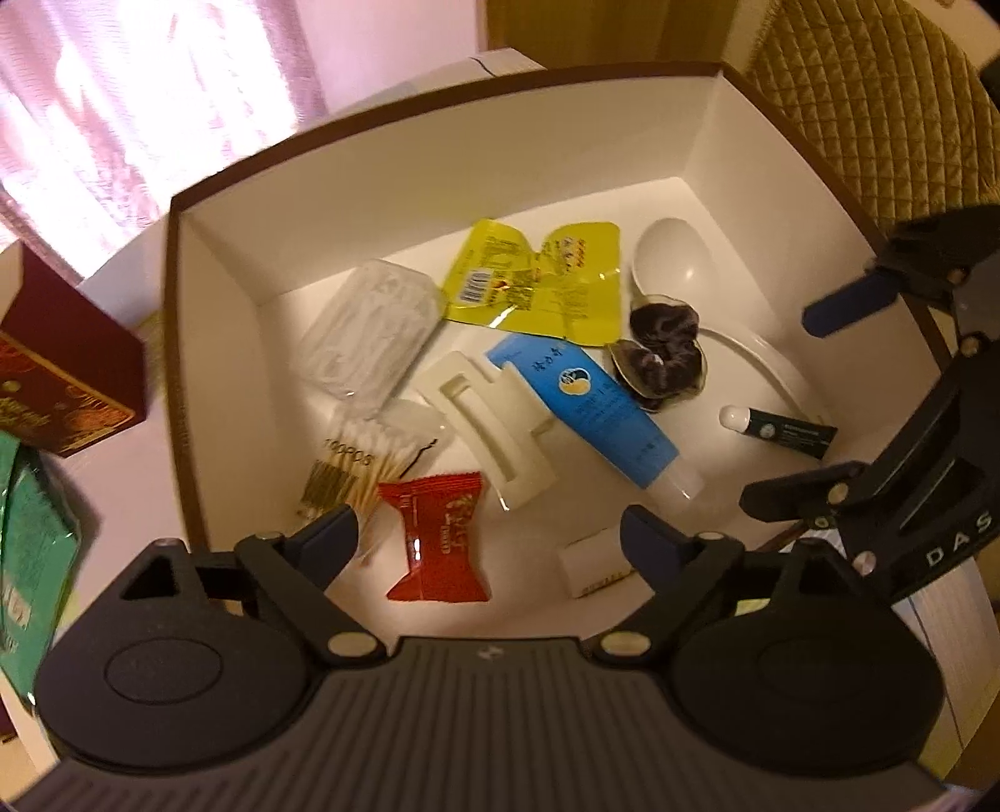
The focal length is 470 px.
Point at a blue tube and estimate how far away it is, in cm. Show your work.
Location: (588, 413)
Endpoints: (565, 423), (607, 373)
Apparent size = √((607 − 565)² + (423 − 373)²) = 65 px
True size ≈ 3.7 cm
Depth = focal length × true size ÷ apparent size = 470 × 3.7 ÷ 65 = 26.8 cm
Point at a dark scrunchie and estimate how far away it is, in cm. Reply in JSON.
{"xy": [663, 356], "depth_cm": 24.1}
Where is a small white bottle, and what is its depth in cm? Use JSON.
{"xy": [594, 563], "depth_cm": 21.5}
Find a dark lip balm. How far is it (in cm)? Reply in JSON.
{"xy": [782, 431], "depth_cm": 24.3}
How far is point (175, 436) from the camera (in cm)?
14.4
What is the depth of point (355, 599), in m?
0.229
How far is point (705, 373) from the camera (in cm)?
25.9
